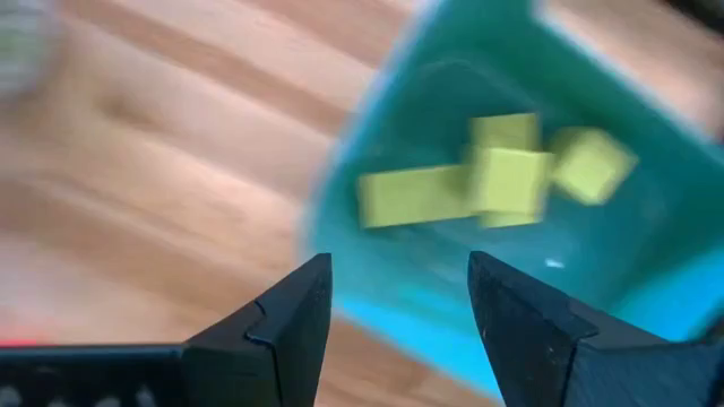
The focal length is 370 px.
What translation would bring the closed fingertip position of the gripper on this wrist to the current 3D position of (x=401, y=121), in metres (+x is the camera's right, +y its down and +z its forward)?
(0.007, -0.064, 0.095)

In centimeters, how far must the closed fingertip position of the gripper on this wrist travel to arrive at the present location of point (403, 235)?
11.2

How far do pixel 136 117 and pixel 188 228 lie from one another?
69 mm

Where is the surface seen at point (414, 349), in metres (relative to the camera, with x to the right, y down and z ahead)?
(0.030, 0.097, 0.241)

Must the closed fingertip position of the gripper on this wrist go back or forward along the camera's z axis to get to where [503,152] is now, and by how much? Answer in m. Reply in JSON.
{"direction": "forward", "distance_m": 0.084}

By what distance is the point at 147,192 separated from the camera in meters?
0.21

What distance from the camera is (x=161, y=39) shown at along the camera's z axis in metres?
0.19

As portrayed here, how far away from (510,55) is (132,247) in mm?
239

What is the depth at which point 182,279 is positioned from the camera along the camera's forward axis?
0.736 feet

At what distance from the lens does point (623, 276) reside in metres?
0.23

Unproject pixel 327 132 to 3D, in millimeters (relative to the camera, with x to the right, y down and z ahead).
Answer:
(-23, -40, 206)

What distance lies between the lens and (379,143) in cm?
20.7

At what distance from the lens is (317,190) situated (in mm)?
214

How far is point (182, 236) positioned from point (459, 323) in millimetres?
181

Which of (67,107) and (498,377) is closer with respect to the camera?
(498,377)

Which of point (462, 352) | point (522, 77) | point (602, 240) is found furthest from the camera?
point (462, 352)

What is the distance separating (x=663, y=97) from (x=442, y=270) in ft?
0.53

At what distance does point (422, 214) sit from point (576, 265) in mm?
107

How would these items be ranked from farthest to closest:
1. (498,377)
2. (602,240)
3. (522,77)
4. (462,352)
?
(462,352) → (602,240) → (522,77) → (498,377)

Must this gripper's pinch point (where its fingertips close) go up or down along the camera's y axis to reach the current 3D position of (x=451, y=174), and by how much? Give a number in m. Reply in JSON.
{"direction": "up", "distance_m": 0.034}

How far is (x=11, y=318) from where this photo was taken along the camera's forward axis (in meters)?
0.23

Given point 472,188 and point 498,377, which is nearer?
point 498,377

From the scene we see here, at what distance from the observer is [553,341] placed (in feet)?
0.21

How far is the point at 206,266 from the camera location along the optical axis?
0.731ft

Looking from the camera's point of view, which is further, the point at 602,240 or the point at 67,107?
the point at 602,240

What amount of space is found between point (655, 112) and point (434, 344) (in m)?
0.18

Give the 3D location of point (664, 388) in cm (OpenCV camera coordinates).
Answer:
(3.5, 2.2, 4.4)
